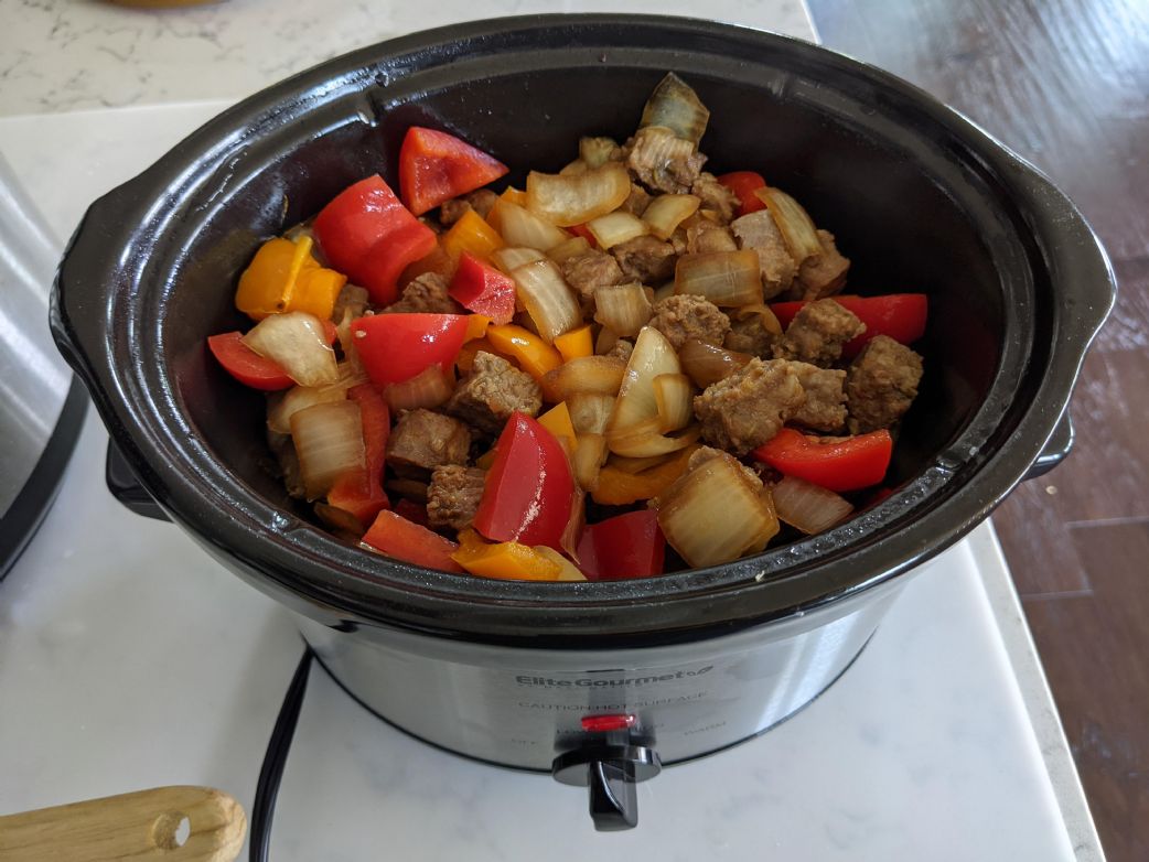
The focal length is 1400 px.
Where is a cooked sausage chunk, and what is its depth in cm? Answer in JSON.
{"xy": [749, 405], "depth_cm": 44.7}
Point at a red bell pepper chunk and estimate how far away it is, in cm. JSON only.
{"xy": [873, 316], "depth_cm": 49.4}
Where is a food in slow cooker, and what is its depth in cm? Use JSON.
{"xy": [570, 361], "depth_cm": 48.2}
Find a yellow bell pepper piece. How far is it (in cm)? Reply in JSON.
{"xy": [503, 560], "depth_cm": 41.1}
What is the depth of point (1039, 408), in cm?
38.9
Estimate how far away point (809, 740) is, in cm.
51.0
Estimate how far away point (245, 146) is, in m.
0.477
